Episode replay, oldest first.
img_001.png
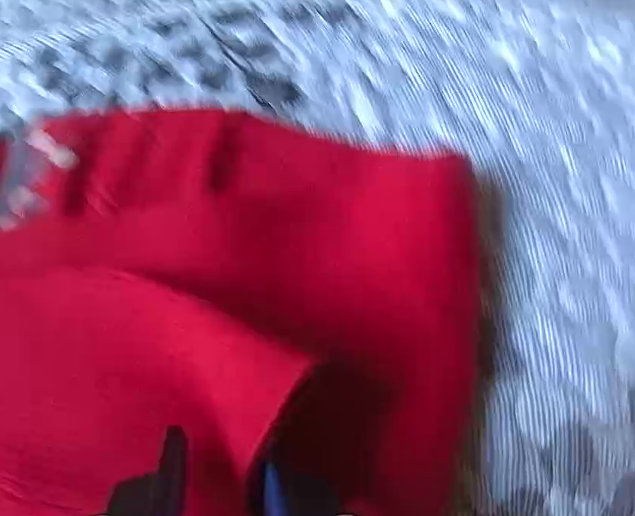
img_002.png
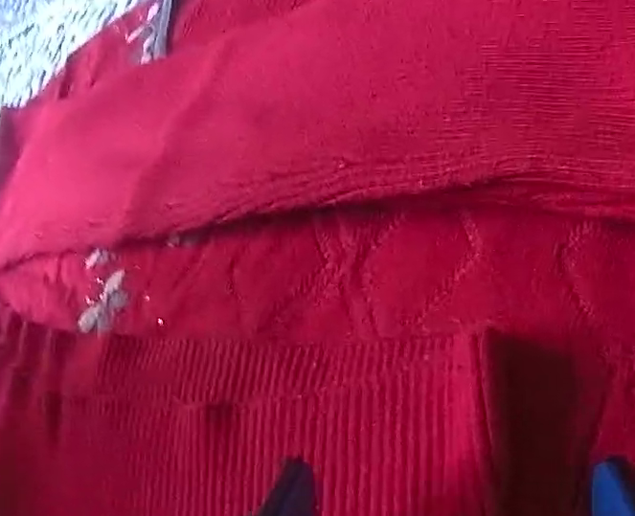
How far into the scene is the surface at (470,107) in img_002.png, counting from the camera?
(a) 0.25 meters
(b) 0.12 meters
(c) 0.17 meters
c
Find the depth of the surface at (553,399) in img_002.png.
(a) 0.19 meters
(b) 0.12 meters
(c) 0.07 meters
b
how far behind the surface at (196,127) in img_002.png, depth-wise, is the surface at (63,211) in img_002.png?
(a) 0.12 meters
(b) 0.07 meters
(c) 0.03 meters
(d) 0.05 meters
d
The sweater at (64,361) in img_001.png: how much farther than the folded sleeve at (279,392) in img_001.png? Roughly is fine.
0.03 meters.
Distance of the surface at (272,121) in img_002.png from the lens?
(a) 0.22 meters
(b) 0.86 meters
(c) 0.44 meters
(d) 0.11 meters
a
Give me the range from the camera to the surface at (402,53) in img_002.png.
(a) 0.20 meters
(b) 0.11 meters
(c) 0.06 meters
a
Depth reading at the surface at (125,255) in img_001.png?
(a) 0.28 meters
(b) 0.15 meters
b
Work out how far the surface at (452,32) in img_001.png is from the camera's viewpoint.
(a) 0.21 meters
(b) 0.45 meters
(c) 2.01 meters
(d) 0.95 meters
a
